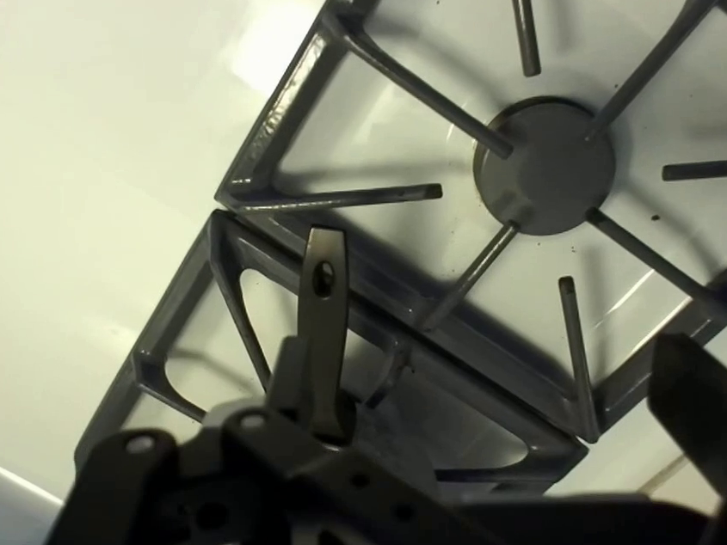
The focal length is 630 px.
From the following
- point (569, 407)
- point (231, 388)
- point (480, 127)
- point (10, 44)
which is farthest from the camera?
point (231, 388)

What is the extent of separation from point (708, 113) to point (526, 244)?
0.357 ft

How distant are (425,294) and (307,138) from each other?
0.354 feet

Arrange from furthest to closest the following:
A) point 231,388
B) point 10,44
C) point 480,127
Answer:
point 231,388 → point 10,44 → point 480,127

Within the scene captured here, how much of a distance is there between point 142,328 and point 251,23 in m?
0.195

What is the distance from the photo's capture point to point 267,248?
1.148ft

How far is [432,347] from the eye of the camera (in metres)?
0.363

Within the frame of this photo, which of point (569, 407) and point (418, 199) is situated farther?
point (569, 407)

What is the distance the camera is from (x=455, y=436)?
40.2 cm

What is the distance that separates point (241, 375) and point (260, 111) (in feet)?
0.599

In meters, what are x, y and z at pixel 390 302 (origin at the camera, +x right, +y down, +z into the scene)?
(0.015, 0.017, 0.356)

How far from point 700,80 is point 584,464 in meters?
0.229

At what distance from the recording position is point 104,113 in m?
0.339

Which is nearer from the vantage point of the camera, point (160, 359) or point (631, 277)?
point (631, 277)

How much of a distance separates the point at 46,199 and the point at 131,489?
1.035 ft

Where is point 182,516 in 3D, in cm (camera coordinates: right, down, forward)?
(-3.2, 4.3, 11.2)

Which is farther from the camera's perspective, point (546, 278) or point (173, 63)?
point (546, 278)

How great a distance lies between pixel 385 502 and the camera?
87 mm

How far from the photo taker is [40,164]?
35.6cm

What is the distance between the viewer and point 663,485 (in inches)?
15.12

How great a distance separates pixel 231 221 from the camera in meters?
0.346

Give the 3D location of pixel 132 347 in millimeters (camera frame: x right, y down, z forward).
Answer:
(-145, 47, 397)

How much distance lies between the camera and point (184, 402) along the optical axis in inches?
15.23
